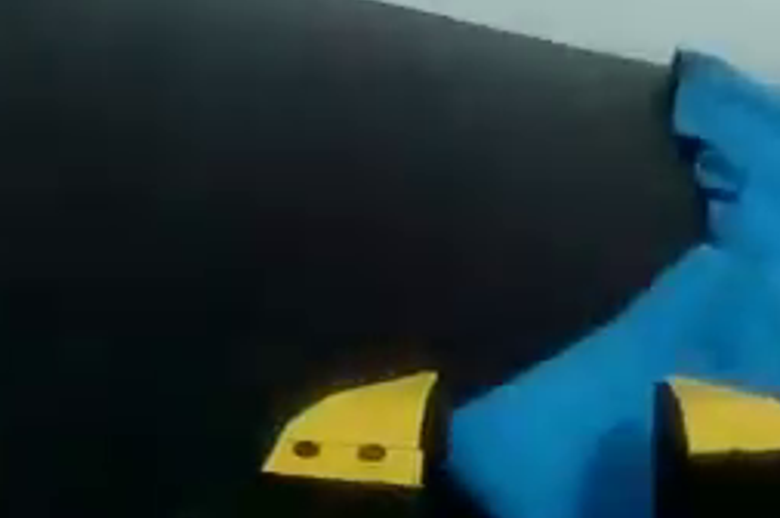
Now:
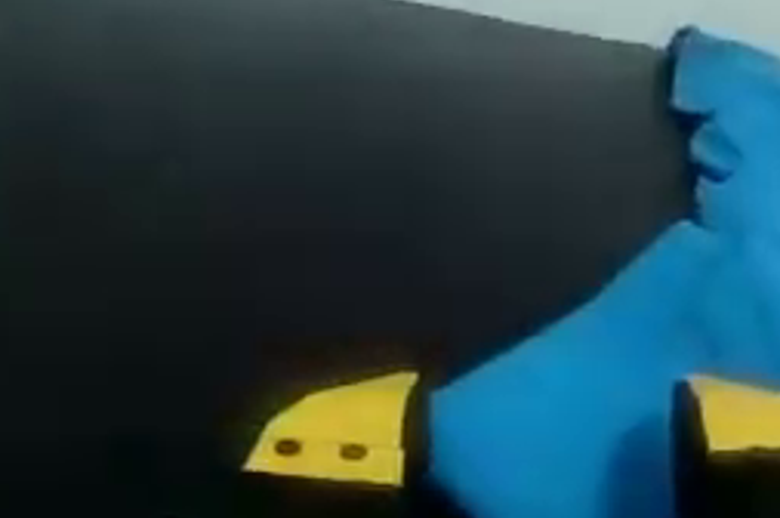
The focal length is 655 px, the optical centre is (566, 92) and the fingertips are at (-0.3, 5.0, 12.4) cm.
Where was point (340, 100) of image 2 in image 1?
[354, 109]
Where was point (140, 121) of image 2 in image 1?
[157, 123]
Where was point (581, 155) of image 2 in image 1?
[586, 172]
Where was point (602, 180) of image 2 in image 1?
[614, 201]
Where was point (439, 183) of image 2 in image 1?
[453, 197]
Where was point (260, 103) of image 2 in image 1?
[276, 109]
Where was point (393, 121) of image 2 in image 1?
[405, 133]
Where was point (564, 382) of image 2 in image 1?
[588, 400]
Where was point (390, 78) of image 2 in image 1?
[400, 88]
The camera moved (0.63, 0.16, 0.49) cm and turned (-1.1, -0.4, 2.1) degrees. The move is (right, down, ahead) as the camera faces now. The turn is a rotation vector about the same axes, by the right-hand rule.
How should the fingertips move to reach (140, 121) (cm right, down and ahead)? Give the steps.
In image 1: (157, 123)
Lens distortion: too large to triangulate
Depth ≈ 21.0 cm
Right of the camera ≈ -16.2 cm
Down from the camera ≈ 1.1 cm
Offset = (right, down, depth) - fingertips = (-16.2, 1.1, 21.0) - (-0.3, 5.0, 12.4) = (-15.9, -3.9, 8.6) cm
Is that point where the fingertips would close? no
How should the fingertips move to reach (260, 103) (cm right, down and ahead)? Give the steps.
In image 1: (276, 109)
Lens distortion: too large to triangulate
Depth ≈ 25.9 cm
Right of the camera ≈ -13.1 cm
Down from the camera ≈ 0.5 cm
Offset = (right, down, depth) - fingertips = (-13.1, 0.5, 25.9) - (-0.3, 5.0, 12.4) = (-12.8, -4.5, 13.5) cm
Is that point where the fingertips would close? no
